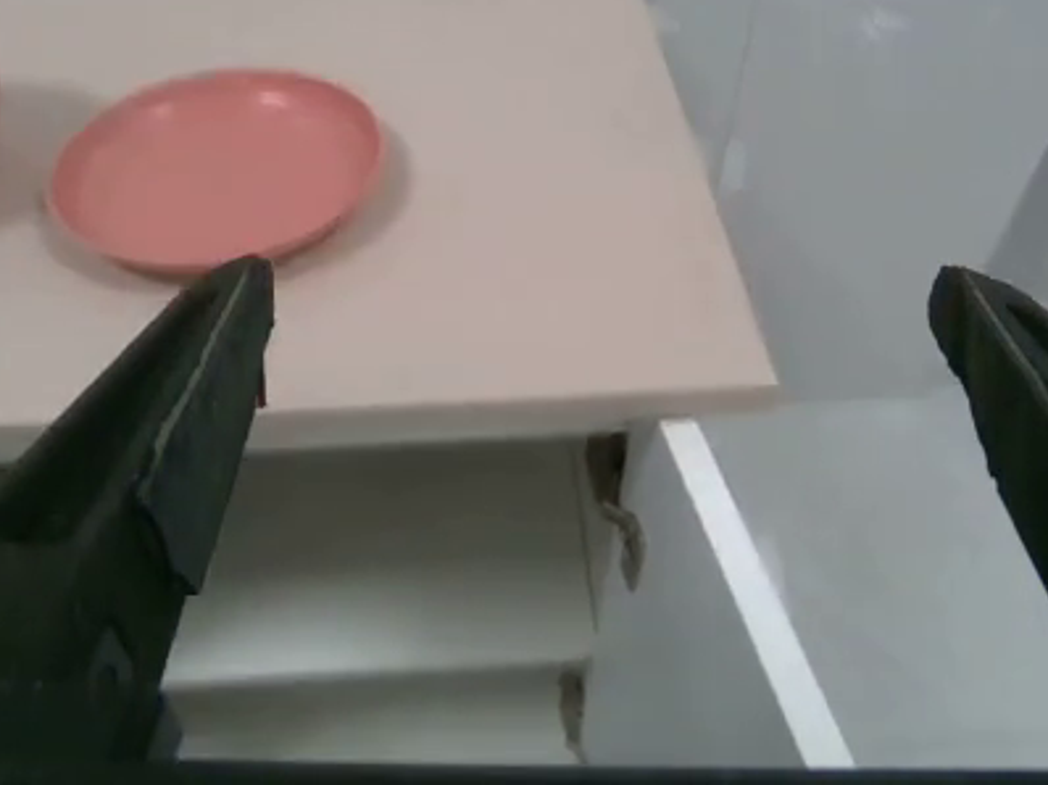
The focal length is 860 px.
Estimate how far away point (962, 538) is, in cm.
122.5
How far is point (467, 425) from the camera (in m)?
0.40
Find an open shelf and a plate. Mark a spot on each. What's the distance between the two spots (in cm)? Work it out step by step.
Open shelf: pixel (388, 575), depth ≈ 71.9 cm
Plate: pixel (214, 169), depth ≈ 48.5 cm
Difference in the image plane ≈ 31.0 cm
Depth difference = 71.9 − 48.5 = 23.4 cm
Straight-line distance = √(difference in the image plane² + depth difference²) = √(31.0² + 23.4²) = 38.8 cm
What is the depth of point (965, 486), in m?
1.28
